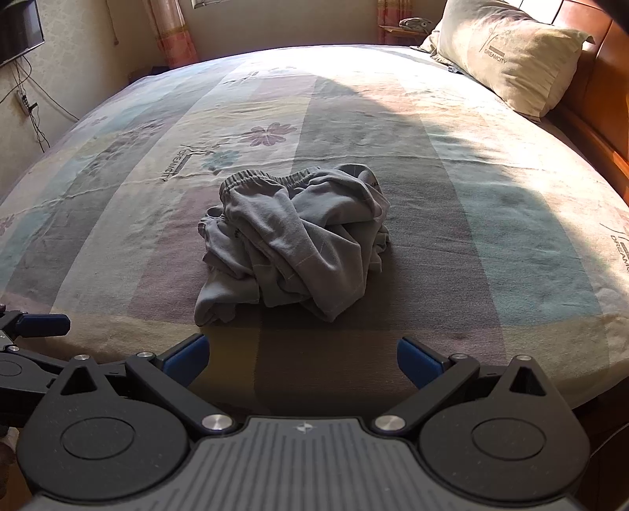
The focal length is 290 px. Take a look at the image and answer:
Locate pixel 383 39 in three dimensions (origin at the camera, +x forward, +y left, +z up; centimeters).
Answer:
(174.0, -62.5, 184.4)

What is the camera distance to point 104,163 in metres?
0.57

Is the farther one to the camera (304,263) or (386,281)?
(386,281)

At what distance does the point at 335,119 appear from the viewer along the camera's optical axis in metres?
0.53

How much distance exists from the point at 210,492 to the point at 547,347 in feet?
1.07

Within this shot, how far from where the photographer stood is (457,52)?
72.3 centimetres

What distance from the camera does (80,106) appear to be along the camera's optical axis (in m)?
1.45

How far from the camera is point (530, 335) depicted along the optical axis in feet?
0.76

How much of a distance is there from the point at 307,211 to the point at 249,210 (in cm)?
5.2

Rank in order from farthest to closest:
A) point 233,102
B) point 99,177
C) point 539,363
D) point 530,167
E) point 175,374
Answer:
point 233,102
point 99,177
point 530,167
point 539,363
point 175,374

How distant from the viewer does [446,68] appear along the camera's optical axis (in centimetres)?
85.7

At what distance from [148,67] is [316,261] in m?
2.94

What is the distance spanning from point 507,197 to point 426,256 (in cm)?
20.1

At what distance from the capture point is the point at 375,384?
234mm

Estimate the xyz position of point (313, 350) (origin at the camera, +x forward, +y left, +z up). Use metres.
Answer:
(0.259, -0.007, -0.073)

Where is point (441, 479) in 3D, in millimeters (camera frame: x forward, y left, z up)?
(38, -24, -37)

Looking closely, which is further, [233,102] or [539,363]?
[233,102]

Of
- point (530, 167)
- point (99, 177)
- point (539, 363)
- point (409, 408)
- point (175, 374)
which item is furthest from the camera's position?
point (99, 177)

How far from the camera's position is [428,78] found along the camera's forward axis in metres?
0.72

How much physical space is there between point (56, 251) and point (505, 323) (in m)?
0.68

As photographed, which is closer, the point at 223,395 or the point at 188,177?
the point at 223,395

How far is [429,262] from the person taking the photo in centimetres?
30.2

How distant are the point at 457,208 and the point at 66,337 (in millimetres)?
556
